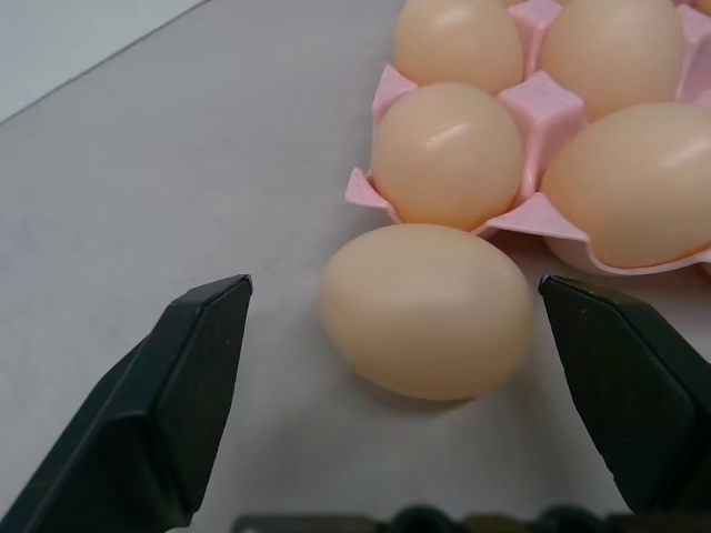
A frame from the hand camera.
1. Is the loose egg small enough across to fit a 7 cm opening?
yes
